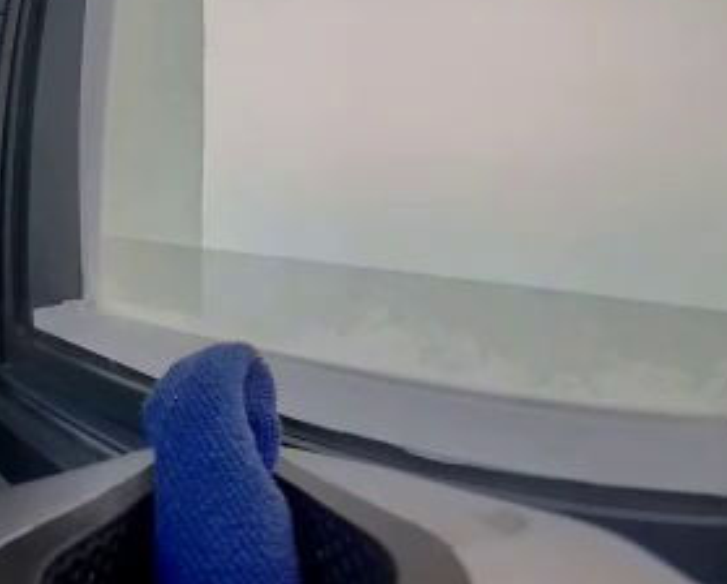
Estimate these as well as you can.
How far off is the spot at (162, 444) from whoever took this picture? About 6.0 cm from the camera.
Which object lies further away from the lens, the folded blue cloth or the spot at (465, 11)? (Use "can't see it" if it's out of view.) I think the spot at (465, 11).
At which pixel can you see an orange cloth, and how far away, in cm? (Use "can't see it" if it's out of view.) can't see it
